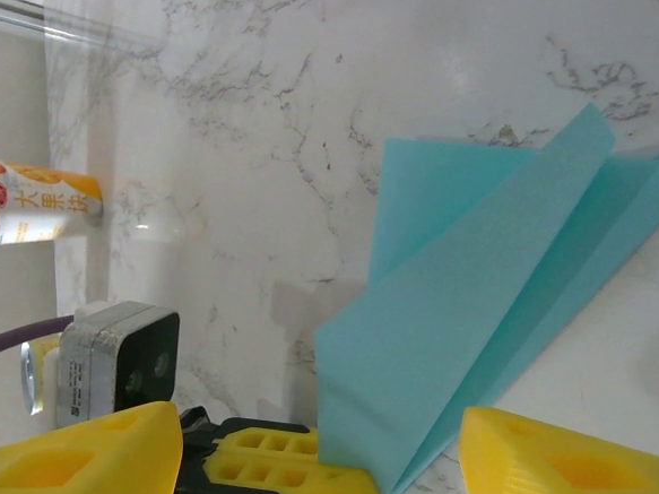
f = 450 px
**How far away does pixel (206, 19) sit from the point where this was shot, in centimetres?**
27.1

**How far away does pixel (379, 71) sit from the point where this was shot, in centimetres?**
17.2

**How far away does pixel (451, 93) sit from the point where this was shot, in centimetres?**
14.9

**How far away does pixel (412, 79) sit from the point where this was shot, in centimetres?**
16.0

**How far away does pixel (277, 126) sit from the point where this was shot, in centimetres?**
22.0

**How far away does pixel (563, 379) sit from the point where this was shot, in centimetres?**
12.4

